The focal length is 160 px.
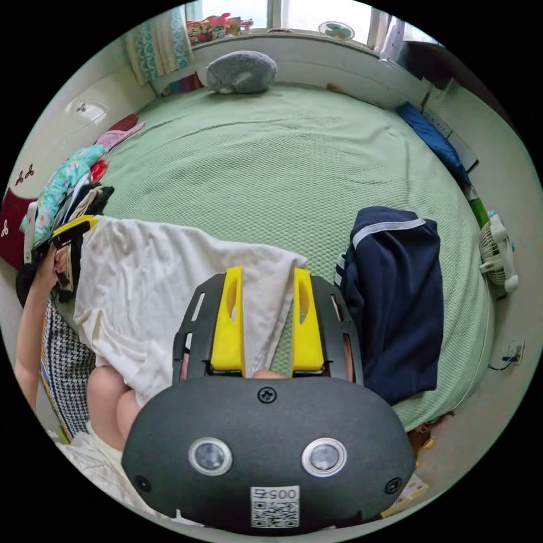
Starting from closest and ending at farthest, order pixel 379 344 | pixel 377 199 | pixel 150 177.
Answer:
pixel 379 344, pixel 377 199, pixel 150 177

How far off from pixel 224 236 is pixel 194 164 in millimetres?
229

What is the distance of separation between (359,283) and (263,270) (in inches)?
4.83

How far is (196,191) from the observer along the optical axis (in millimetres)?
271

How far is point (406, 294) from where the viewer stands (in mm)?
166

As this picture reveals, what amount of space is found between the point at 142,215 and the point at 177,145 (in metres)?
0.274

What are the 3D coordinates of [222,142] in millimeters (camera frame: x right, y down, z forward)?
(-135, -345, 316)

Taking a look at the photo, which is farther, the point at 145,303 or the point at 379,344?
the point at 145,303

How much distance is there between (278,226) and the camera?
239 mm

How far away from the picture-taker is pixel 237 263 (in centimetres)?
21.8

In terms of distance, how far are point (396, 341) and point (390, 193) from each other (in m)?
0.295

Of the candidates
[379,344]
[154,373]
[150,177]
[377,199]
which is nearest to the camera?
[379,344]

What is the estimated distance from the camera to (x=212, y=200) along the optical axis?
0.854 feet

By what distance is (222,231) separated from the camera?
23.9cm

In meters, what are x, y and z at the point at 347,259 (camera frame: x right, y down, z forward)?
(0.097, -0.019, 0.194)

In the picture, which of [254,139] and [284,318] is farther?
[254,139]

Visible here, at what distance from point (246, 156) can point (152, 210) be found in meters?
0.236

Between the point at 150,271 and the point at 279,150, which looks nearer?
the point at 150,271

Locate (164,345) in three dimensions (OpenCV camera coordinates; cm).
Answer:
(-16.9, 11.2, 19.7)

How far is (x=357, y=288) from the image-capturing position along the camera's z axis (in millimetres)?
162

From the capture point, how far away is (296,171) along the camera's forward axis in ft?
0.908

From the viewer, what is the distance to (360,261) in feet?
0.556

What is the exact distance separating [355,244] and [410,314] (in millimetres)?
136
